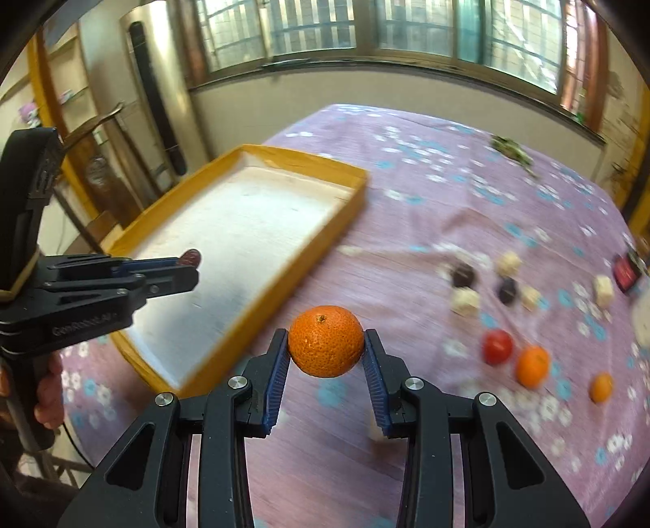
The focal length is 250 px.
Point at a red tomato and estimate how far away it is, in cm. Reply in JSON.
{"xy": [497, 341], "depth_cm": 15.6}
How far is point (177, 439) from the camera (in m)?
0.05
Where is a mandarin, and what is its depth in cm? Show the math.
Pixel: (326, 336)
Edge pixels: (288, 341), (364, 341)
Size in pixels = 364 - 288 = 76 px
Actual size ≈ 3.4 cm
Depth = focal length · actual size / size in pixels = 250 · 3.4 / 76 = 11.2 cm
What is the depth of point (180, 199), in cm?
30.9
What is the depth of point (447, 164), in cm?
36.7
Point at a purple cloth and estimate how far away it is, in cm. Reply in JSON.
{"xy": [445, 198], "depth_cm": 30.1}
